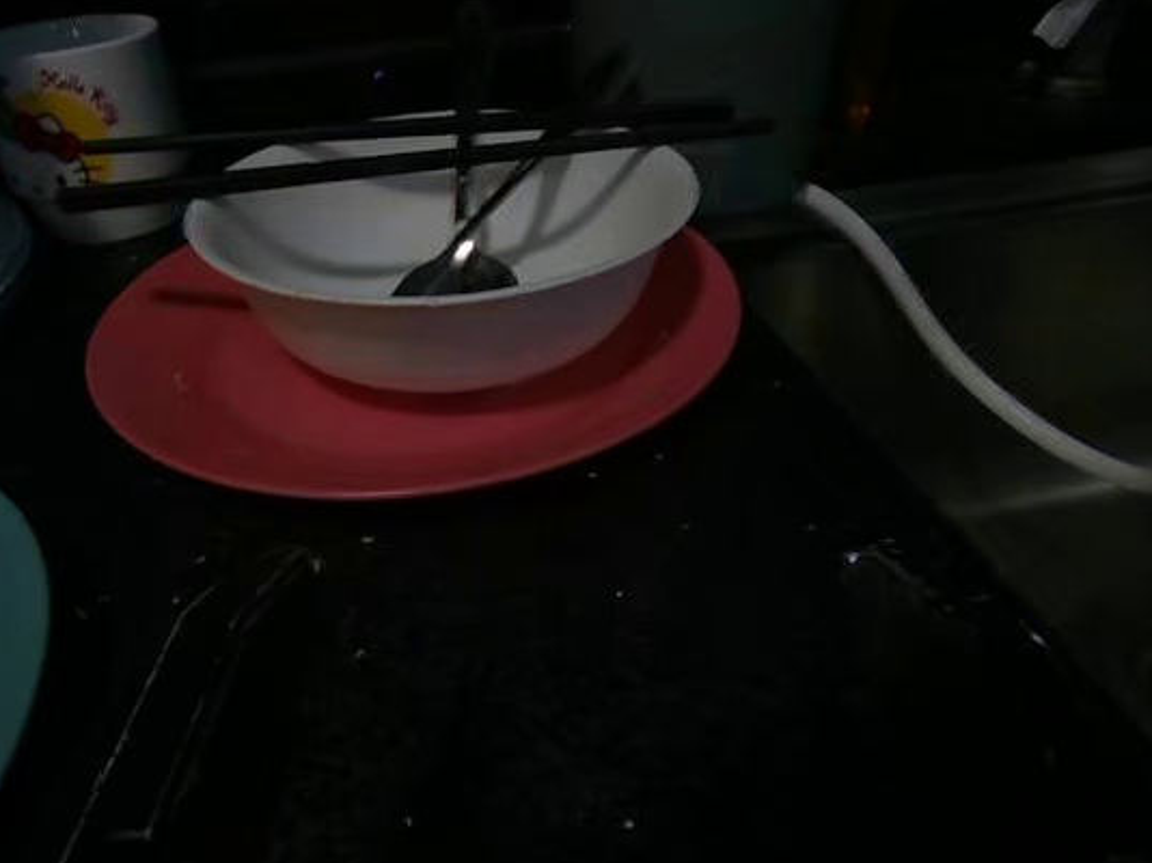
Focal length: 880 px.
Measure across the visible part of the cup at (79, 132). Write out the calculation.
Actual span ≈ 10.9 cm
Edges: (51, 19), (107, 243)
Apparent span = √((107 − 51)² + (243 − 19)²) = 231 px
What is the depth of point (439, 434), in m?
0.266
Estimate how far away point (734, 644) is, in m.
0.203
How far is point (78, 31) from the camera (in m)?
0.407
